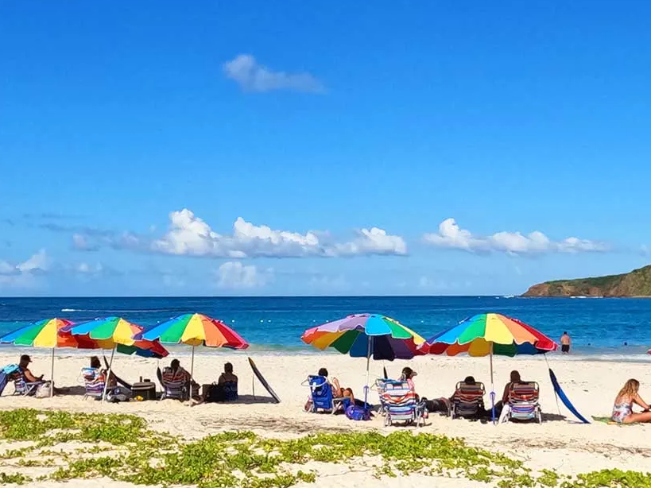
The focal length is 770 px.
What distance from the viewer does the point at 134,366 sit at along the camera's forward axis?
27528mm

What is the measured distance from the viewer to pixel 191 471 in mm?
9848

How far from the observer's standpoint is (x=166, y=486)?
30.7ft

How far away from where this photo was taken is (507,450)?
11.7 meters

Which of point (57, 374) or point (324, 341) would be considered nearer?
point (324, 341)

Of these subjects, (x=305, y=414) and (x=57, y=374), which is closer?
(x=305, y=414)

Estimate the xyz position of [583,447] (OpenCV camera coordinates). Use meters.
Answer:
(4.15, 3.28, 12.03)

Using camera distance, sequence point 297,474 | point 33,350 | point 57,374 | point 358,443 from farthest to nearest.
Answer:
point 33,350 → point 57,374 → point 358,443 → point 297,474

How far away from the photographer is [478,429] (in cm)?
1383

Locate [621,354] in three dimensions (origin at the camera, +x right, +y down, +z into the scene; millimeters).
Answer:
(13989, 5245, 35248)

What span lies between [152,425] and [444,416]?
5.67m

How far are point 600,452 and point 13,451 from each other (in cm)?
873

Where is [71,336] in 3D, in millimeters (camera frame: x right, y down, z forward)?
(-5608, 2055, 17360)

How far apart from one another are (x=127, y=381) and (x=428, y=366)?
11.2 m

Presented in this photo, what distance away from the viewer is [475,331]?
1380 cm

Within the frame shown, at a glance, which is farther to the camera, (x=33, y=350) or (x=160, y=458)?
(x=33, y=350)

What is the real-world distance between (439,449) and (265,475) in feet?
9.04

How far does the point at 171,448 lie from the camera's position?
1160 centimetres

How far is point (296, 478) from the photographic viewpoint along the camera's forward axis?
9.73 meters

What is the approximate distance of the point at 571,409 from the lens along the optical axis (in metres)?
14.6

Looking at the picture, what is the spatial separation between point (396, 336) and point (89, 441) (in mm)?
5638

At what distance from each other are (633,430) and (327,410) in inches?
234

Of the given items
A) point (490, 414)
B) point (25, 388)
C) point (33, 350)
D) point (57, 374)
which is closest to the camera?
point (490, 414)
